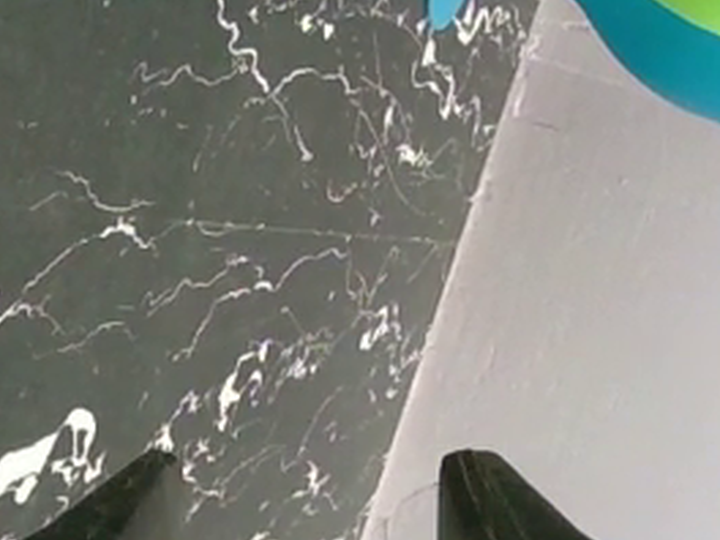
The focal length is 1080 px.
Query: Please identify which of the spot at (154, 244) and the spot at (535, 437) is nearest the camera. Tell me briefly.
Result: The spot at (154, 244) is in front.
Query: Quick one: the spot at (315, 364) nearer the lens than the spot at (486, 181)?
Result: yes
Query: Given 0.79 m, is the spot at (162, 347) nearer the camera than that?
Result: yes
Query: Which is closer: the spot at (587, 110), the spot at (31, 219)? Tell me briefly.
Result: The spot at (31, 219), it seems.
